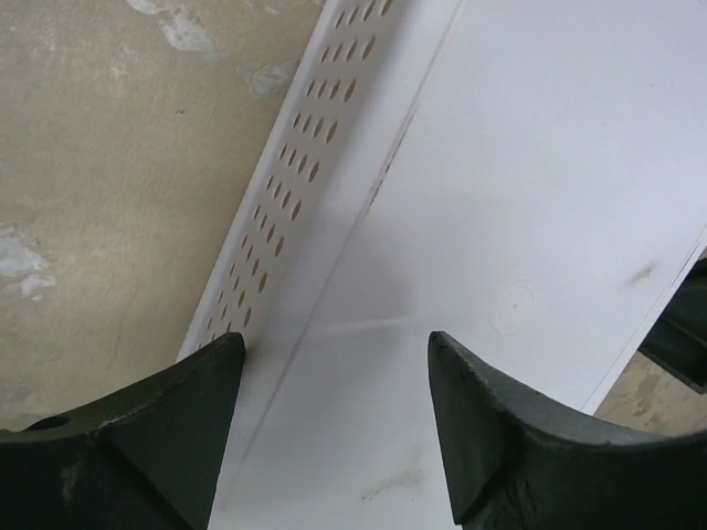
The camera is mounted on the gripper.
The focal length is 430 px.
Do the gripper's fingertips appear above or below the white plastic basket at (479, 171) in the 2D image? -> below
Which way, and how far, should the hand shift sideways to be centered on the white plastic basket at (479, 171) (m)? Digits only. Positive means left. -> -0.049
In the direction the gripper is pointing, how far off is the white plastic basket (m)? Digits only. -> 0.039
